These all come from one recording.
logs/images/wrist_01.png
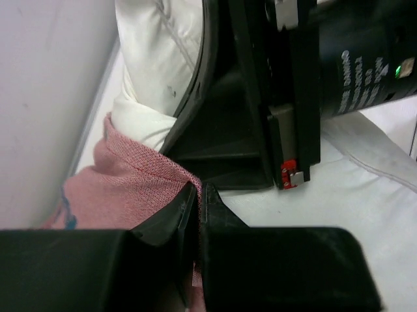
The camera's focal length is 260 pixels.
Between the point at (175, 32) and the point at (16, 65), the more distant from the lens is the point at (16, 65).
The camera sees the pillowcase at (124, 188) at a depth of 16.3 cm.
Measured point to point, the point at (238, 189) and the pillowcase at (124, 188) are 7.3 cm apart.
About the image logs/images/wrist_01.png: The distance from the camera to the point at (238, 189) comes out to 14.7 cm.
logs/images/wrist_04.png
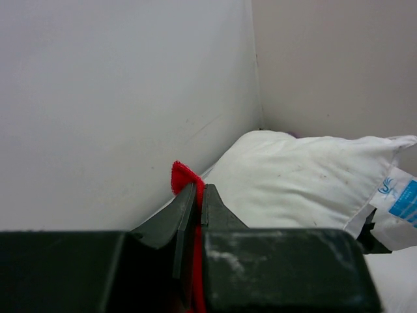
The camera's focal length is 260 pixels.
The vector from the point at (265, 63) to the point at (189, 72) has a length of 29.5 cm.
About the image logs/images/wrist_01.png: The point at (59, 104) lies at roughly 60.4 cm from the camera.
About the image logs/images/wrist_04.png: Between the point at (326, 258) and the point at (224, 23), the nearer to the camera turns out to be the point at (326, 258).
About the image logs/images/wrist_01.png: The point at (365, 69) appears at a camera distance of 10.3 cm.
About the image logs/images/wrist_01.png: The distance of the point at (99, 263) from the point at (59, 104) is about 68.2 cm.
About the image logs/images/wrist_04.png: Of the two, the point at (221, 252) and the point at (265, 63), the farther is the point at (265, 63).
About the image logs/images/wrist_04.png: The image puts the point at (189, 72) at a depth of 71.0 cm.
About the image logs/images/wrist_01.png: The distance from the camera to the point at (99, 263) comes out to 3.4 cm.
